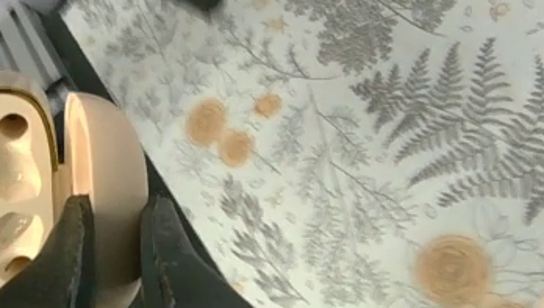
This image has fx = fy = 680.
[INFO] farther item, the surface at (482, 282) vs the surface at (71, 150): The surface at (482, 282)
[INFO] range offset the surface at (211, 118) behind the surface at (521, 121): 119 mm
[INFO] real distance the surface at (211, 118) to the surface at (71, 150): 395 mm
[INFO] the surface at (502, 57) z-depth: 425 mm
